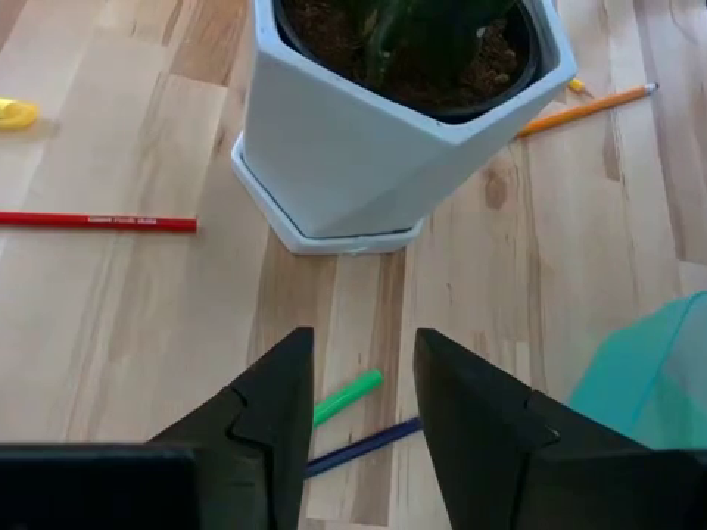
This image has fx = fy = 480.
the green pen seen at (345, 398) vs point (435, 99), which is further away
The green pen seen at (345, 398), I'd say.
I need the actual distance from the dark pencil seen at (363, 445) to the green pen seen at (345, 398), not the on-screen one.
Estimated: 26 mm.
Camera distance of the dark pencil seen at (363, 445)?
That's 256 mm.
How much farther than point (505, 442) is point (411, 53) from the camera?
Estimated 116 mm.
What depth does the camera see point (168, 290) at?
256 mm from the camera.
